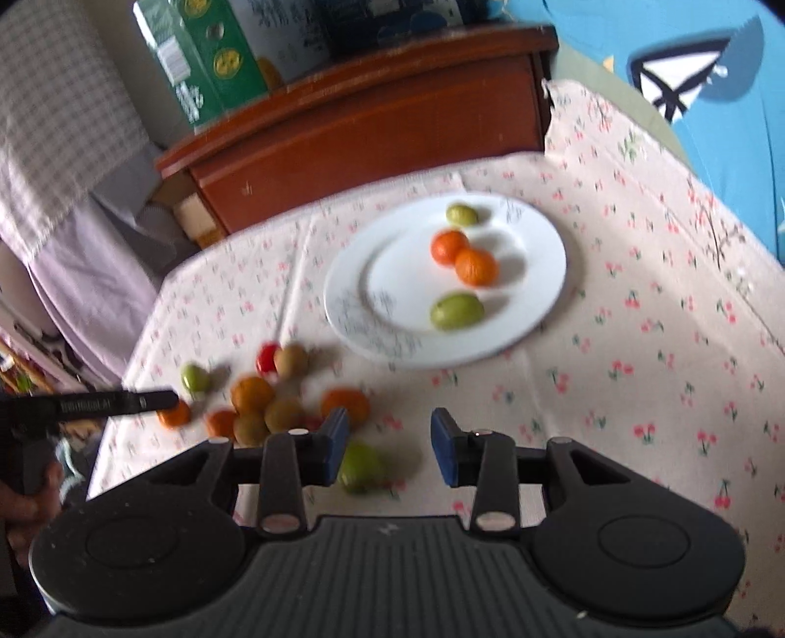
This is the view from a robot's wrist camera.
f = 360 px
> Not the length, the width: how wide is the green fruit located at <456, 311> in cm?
2.4 centimetres
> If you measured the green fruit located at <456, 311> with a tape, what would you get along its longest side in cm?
3.7 centimetres
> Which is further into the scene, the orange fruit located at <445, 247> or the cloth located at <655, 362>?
the orange fruit
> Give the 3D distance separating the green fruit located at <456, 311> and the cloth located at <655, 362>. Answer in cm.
14.3 centimetres
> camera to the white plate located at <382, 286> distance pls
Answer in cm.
31.4 centimetres
